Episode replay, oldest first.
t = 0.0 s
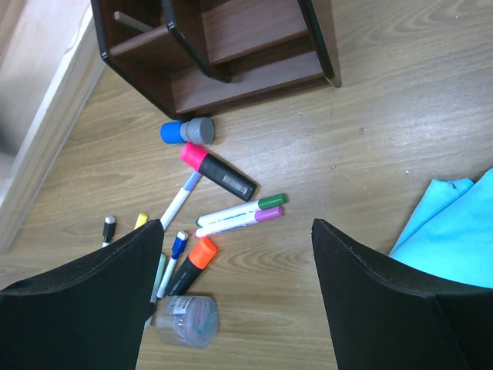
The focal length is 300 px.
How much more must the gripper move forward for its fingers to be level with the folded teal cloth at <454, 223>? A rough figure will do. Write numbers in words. six centimetres
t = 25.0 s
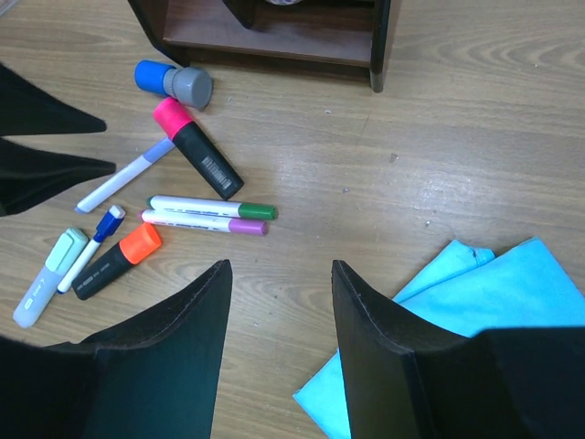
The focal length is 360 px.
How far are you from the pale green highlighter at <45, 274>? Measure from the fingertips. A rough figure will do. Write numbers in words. thirty-two centimetres
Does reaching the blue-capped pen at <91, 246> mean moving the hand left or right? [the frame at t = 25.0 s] left
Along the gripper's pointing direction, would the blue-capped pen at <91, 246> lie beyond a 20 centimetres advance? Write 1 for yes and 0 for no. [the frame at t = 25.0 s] 0
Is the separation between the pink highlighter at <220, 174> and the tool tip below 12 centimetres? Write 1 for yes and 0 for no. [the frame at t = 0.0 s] 0
